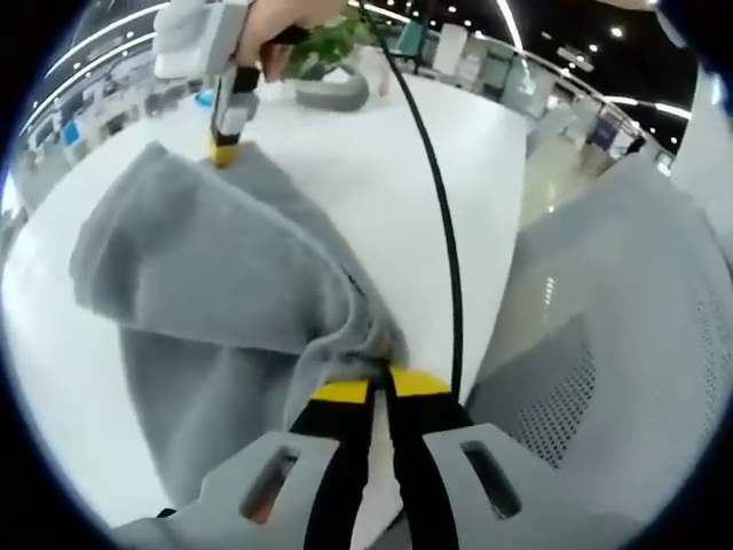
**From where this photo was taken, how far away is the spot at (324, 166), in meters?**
0.27 meters

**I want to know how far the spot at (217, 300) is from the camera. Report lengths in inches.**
5 inches

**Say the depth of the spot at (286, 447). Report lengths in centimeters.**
5 centimeters

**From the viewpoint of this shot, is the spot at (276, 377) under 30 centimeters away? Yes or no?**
yes

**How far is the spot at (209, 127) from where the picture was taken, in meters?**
0.35 meters

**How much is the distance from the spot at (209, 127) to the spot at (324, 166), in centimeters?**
33 centimeters

